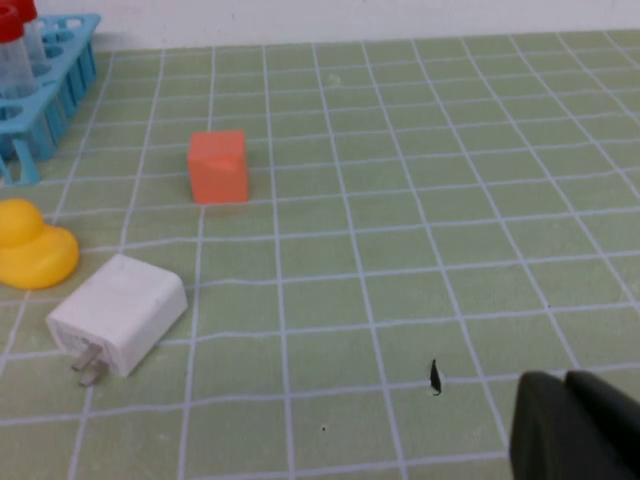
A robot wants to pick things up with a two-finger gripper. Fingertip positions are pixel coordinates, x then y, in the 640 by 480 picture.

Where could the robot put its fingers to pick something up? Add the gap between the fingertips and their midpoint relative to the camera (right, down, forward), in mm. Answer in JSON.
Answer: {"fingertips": [[180, 181], [263, 177]], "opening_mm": 59, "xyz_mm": [-64, -48, 428]}

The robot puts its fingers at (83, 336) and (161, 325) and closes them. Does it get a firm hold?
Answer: No

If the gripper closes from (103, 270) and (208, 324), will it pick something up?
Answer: Yes

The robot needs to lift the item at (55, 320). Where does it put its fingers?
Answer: [[40, 342], [201, 319]]

